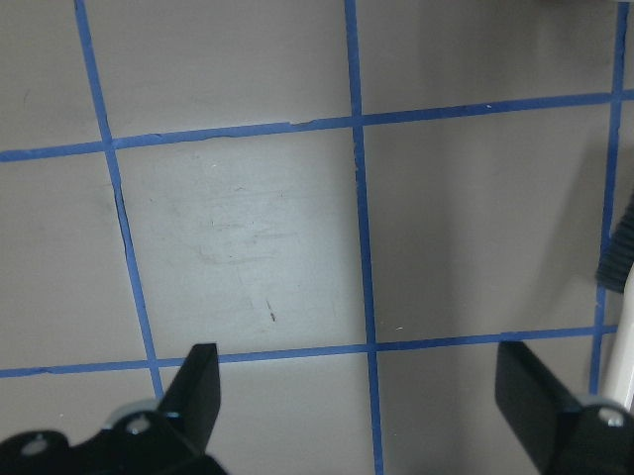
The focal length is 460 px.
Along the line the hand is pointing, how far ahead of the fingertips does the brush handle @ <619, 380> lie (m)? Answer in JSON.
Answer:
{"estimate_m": 0.295}
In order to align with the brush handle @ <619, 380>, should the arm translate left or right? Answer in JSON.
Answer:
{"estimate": "right"}
